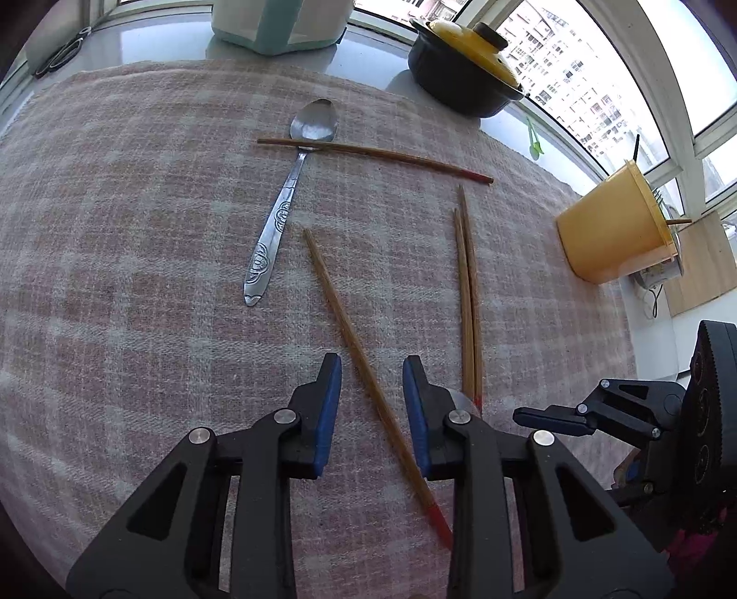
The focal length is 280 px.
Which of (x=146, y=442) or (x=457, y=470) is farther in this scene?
(x=146, y=442)

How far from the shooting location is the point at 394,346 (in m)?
0.156

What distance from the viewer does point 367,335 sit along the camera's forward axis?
0.499 ft

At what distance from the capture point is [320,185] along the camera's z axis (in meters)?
0.172

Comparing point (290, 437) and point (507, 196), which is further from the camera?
point (507, 196)

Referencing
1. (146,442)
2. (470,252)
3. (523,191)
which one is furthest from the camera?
(523,191)

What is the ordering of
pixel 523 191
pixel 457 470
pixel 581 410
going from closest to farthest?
pixel 457 470
pixel 581 410
pixel 523 191

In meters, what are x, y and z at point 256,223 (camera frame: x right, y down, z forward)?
(-0.063, -0.038, 0.147)

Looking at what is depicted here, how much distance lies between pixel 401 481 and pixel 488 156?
32.1 cm

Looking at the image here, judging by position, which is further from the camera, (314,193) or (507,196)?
(507,196)

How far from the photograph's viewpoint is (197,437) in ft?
0.204

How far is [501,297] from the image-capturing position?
0.679ft

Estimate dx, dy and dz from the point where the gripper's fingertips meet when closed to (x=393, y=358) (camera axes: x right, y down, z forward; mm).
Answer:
(13, 2, 23)

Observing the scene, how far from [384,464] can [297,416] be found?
0.273 ft

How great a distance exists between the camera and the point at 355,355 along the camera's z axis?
0.474 ft

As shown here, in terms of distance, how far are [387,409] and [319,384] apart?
6.1 centimetres

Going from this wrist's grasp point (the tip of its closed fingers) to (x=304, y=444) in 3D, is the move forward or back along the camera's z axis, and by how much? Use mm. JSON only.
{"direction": "back", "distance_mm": 61}

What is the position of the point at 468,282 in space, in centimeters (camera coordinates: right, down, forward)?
(6.8, -0.6, 19.0)

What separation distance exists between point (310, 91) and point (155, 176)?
151 millimetres

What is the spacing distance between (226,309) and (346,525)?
5.03 inches

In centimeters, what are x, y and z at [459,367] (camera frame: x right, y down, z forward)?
(5.7, 4.8, 17.0)

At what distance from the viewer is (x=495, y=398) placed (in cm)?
17.4

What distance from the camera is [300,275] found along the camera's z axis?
14.8cm

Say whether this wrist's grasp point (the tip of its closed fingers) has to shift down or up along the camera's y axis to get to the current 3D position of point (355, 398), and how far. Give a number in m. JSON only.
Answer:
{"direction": "down", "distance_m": 0.020}

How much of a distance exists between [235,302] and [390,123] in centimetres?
20.3

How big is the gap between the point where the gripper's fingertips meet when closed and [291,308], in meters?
0.048

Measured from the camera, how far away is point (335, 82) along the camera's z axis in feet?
0.723
